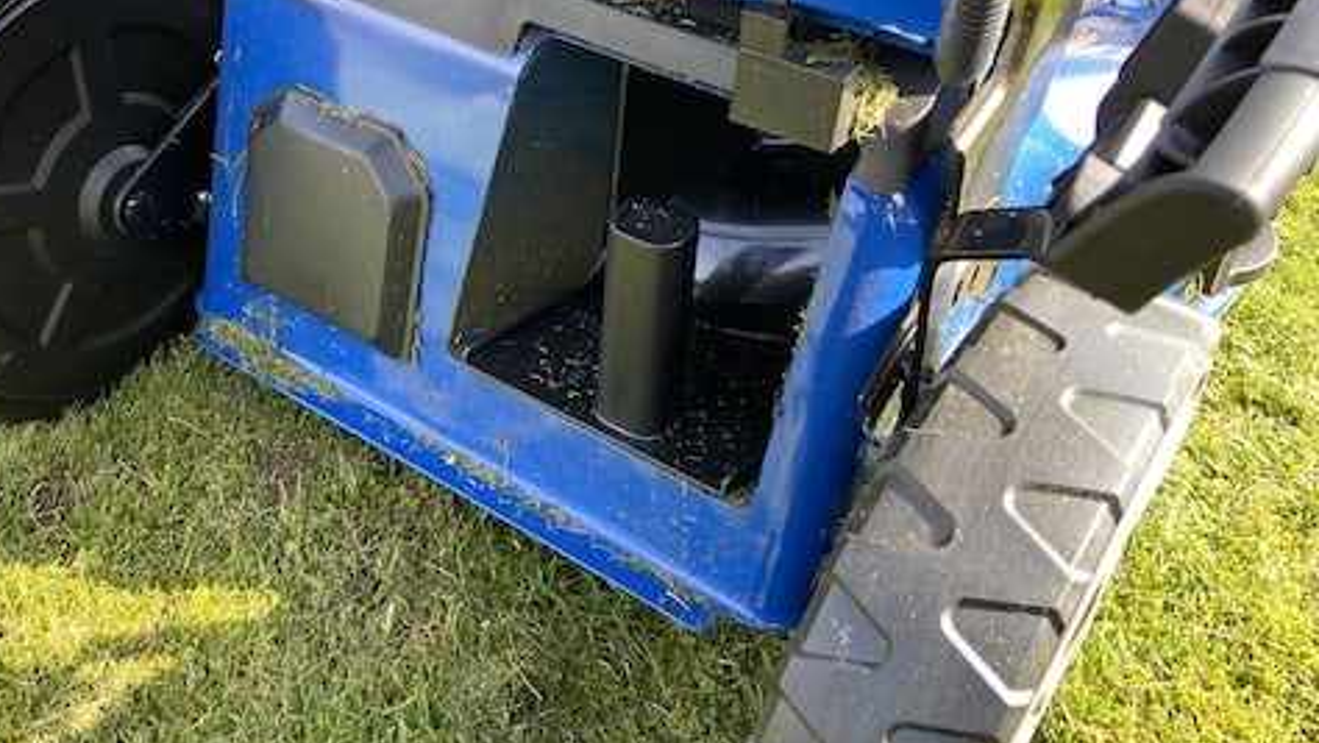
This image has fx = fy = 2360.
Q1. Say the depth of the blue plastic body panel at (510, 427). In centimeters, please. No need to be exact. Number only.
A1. 124

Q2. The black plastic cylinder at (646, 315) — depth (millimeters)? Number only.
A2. 1160

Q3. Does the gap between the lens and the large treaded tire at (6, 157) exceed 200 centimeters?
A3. no

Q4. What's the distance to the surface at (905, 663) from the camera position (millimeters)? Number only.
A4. 959

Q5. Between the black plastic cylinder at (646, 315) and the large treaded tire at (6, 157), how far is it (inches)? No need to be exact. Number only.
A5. 14

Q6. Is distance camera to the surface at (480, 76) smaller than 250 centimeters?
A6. yes

